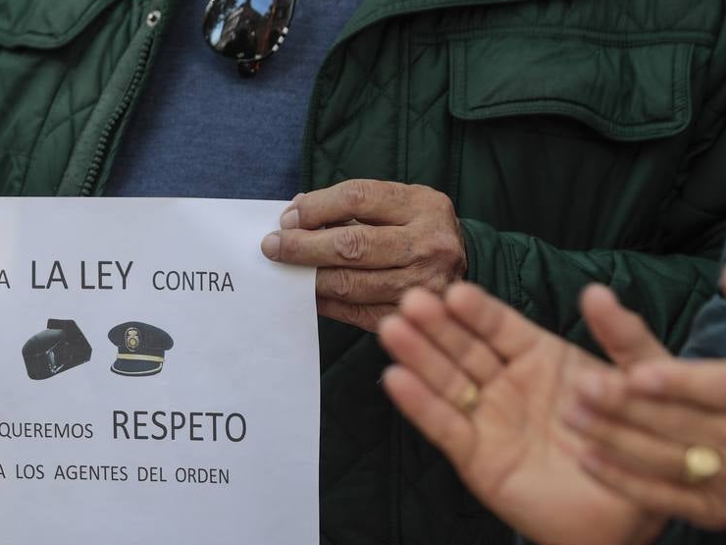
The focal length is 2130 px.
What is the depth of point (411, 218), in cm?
123.7
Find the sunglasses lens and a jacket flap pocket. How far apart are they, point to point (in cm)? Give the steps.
Sunglasses lens: at (249, 14), depth: about 134.2 cm
Jacket flap pocket: at (574, 81), depth: about 130.7 cm
Difference across the image: about 20.5 cm
Depth difference = 134.2 - 130.7 = 3.5 cm
Distance = sqrt(difference across the image^2 + depth difference^2) = sqrt(20.5^2 + 3.5^2) = 20.8 cm
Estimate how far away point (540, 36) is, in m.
1.325
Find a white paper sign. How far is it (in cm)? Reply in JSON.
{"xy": [90, 383], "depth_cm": 128.8}
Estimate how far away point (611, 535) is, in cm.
103.7
